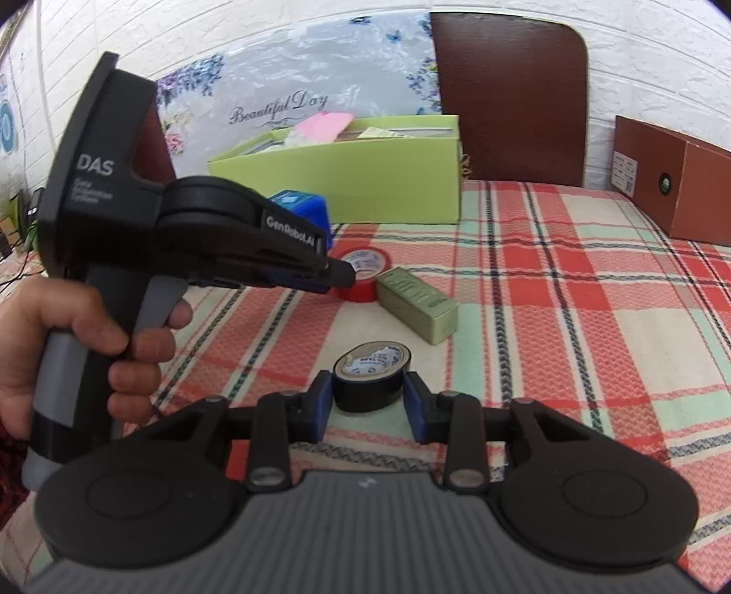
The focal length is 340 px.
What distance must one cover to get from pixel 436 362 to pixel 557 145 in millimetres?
377

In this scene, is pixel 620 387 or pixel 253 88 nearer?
pixel 620 387

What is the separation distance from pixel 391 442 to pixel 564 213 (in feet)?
1.001

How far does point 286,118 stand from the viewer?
44.9cm

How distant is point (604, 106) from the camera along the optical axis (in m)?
0.339

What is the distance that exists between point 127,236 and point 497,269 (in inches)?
9.93

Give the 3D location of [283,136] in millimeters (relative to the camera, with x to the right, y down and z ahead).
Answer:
(-124, -240, 458)

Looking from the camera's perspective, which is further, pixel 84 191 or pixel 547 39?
pixel 547 39

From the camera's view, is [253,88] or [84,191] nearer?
[84,191]

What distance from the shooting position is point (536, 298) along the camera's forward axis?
0.737 feet

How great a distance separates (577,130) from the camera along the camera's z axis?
0.355m

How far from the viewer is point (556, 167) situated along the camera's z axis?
0.395m

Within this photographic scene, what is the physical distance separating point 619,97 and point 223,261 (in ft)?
1.763

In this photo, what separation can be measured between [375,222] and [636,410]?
0.288 m

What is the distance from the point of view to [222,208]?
4.33 inches

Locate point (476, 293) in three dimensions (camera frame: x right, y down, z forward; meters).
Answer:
(0.080, -0.003, 0.239)

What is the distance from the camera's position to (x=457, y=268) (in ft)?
0.886

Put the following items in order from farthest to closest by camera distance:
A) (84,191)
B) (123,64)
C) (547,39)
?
(123,64), (547,39), (84,191)

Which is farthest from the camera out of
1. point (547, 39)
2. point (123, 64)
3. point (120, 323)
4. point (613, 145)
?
point (123, 64)

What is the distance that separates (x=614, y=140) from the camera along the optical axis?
34.7 centimetres

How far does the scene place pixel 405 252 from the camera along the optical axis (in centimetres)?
29.8

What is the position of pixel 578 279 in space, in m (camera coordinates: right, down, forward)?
(0.170, -0.014, 0.236)

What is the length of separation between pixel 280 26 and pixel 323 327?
0.466 metres
